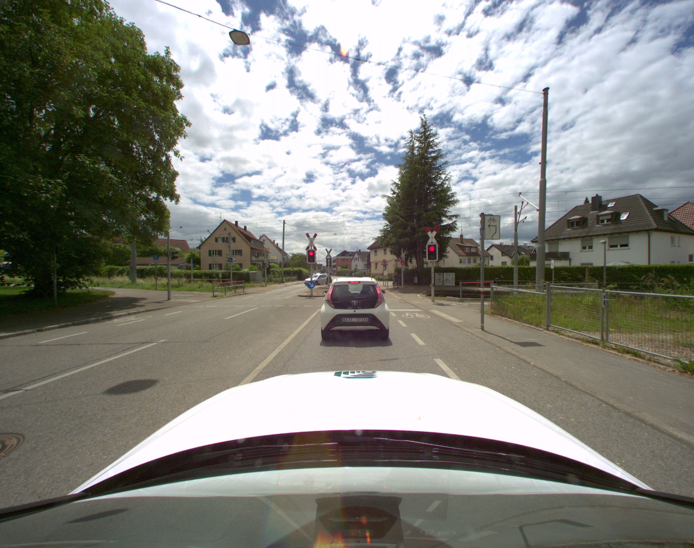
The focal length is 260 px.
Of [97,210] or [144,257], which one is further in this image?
[144,257]

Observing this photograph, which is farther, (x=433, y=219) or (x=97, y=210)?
(x=433, y=219)

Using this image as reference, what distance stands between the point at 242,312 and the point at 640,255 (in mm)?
39530

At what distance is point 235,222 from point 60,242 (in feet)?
172

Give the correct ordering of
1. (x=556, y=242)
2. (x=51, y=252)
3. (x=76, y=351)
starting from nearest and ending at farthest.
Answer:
(x=76, y=351)
(x=51, y=252)
(x=556, y=242)

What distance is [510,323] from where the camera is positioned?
7611 millimetres

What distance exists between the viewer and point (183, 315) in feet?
33.0

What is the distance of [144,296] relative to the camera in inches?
656

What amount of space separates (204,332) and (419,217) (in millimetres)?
24645

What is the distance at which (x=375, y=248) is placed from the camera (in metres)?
57.1

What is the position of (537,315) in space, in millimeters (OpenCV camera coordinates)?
(5611, 1284, 7839)

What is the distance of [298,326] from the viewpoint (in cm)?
769

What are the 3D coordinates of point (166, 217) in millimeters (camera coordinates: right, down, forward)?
(-11550, -3385, 16206)

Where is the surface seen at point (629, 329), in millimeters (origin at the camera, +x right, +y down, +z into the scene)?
(6773, 1373, 6330)

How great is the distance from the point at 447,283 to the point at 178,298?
23.5 m

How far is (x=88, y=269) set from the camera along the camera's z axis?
48.6 ft

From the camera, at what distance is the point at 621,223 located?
29605 mm

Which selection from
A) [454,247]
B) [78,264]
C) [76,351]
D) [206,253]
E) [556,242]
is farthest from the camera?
[454,247]

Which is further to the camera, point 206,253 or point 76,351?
point 206,253

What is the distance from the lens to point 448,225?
26622mm

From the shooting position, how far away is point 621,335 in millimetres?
5870

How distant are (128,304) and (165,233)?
6.19 metres

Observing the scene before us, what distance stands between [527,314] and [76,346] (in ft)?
37.4
